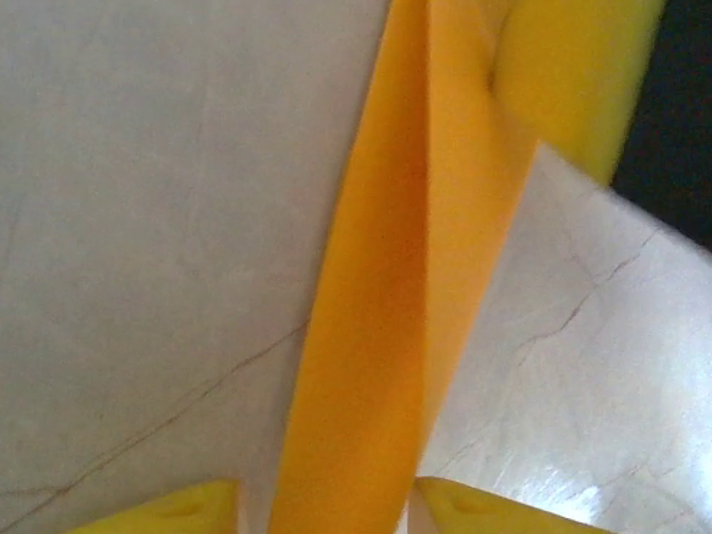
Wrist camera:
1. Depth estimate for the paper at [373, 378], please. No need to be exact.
The paper at [373, 378] sits about 10 cm away.
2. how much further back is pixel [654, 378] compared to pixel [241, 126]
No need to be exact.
11 cm, approximately.
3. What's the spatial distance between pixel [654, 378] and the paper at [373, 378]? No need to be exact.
approx 13 cm
